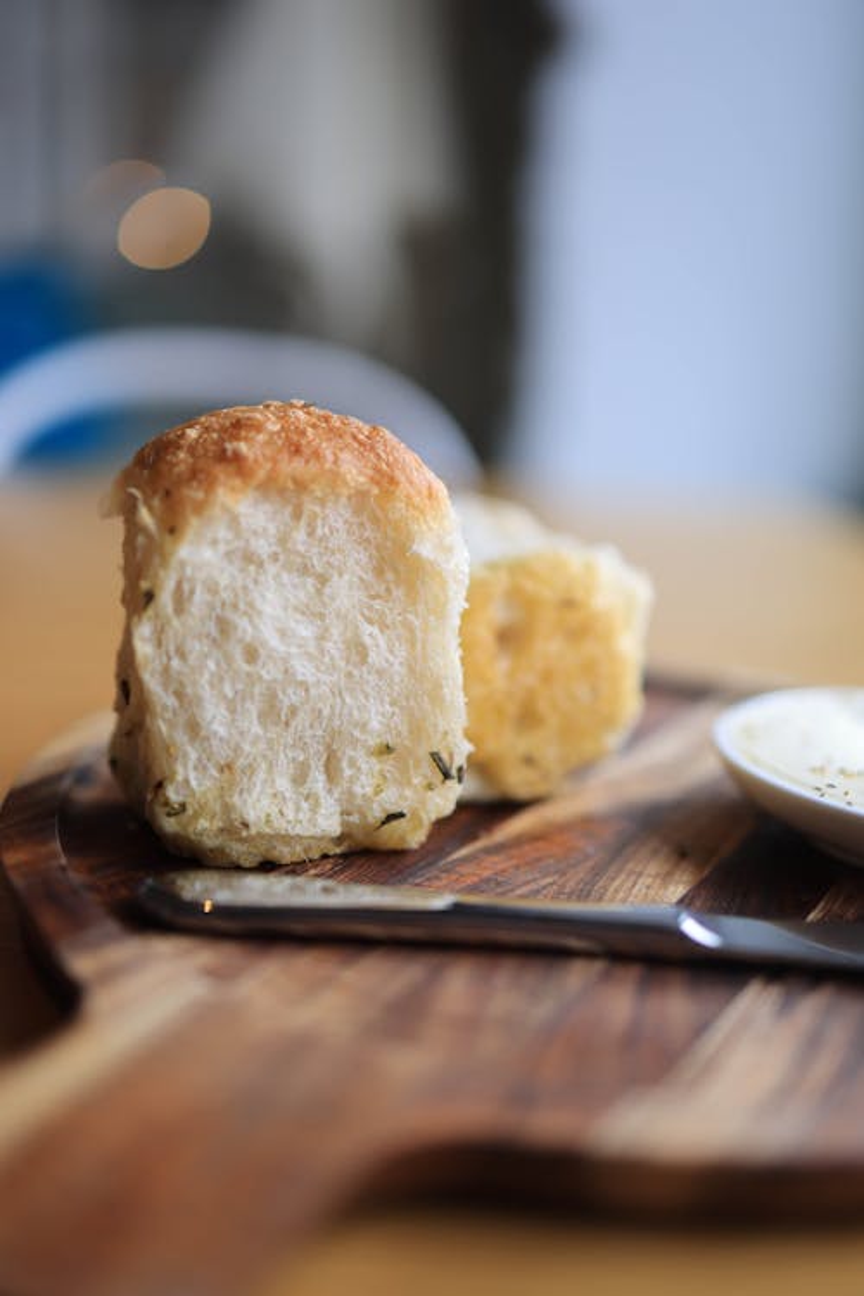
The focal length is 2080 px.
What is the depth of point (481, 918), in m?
0.322
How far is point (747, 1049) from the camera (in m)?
0.296
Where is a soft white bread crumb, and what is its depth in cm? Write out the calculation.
Position in the image: (287, 638)
Opposite edges: (273, 403), (301, 859)
Apparent size = sqrt((301 - 273)**2 + (859 - 403)**2) = 457 px
Physical size ~ 7.8 cm
Distance = focal length * physical size / apparent size = 2080 * 7.8 / 457 = 35.5 cm
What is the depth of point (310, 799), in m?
0.359
